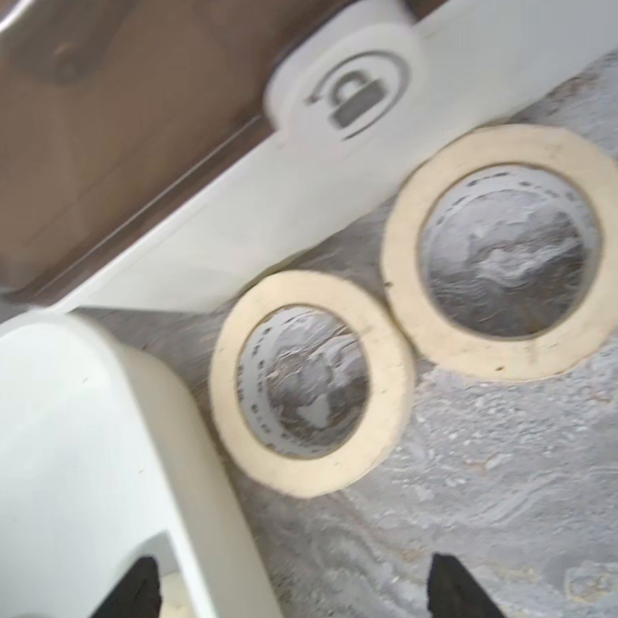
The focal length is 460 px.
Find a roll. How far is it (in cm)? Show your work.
Pixel: (529, 146)
Edges: (446, 146), (582, 359)
Size in the image = sqrt((582 - 446)**2 + (359 - 146)**2) = 253 px
Actual size ~ 11.4 cm
Depth = focal length * actual size / size in the image = 460 * 11.4 / 253 = 20.7 cm
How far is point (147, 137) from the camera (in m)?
0.148
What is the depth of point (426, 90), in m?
0.182
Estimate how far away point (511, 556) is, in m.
0.239
